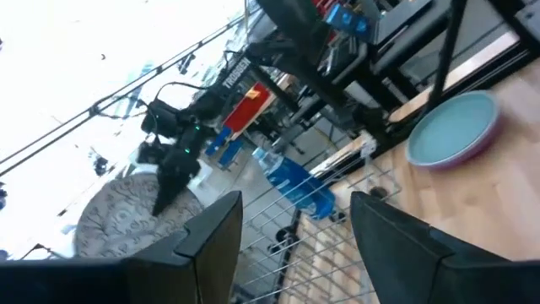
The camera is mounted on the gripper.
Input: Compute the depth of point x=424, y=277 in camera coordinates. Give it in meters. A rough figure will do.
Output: About 0.06 meters from the camera.
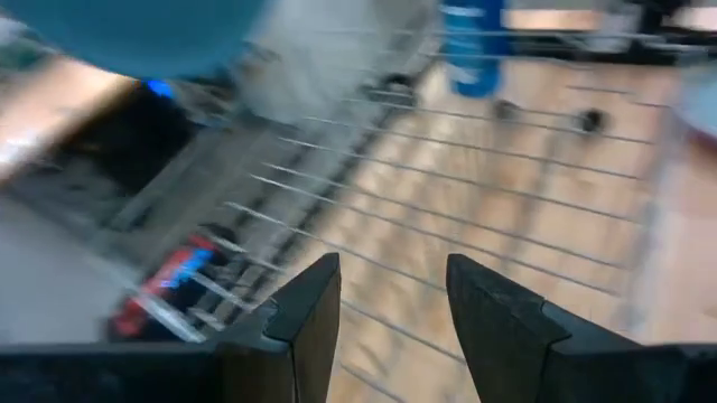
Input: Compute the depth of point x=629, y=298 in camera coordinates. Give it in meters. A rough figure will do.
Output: About 0.39 meters from the camera.
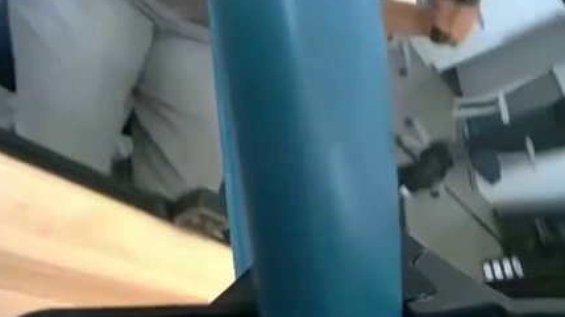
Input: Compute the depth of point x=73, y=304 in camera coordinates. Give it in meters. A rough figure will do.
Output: About 0.36 meters from the camera.
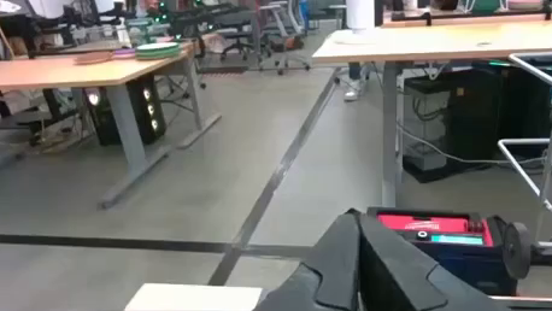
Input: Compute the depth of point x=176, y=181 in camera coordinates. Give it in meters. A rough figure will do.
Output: About 2.47 meters from the camera.
